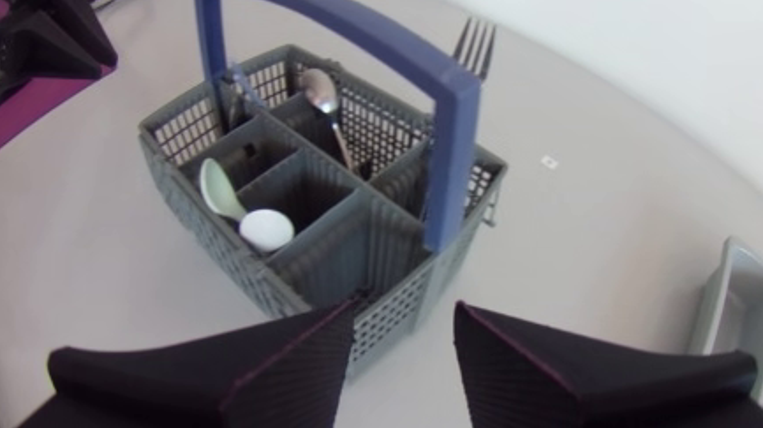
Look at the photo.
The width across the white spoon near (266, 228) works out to 24 mm.
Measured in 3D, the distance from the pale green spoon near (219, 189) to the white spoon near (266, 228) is 40 mm.
